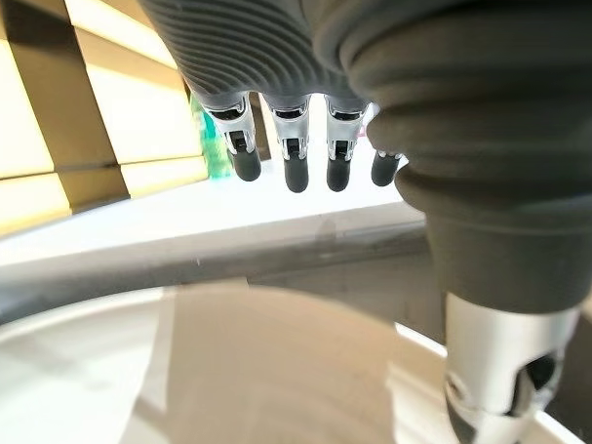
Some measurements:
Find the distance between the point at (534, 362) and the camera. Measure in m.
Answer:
0.06 meters
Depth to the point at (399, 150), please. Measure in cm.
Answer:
6 centimeters
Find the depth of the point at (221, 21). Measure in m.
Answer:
0.07 meters
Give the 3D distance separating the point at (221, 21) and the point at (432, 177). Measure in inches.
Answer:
2 inches
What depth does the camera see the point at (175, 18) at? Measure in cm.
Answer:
7 centimeters
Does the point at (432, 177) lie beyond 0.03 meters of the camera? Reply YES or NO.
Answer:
YES
